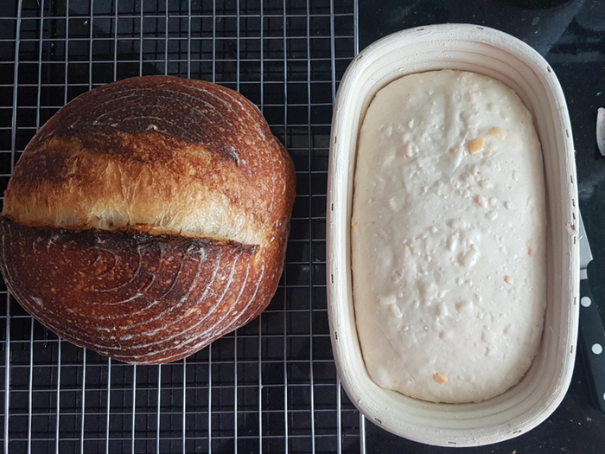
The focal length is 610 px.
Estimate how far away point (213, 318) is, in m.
0.393
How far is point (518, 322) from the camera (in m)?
0.390
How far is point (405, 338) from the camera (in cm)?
39.3
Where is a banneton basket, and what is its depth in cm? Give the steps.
Position in the image: (558, 211)
Opposite edges: (451, 24), (468, 443)
Size in pixels = √((468 - 451)² + (443 - 24)²) = 419 px
True size ≈ 27.0 cm
Depth = focal length · true size / size in pixels = 610 · 27.0 / 419 = 39.3 cm
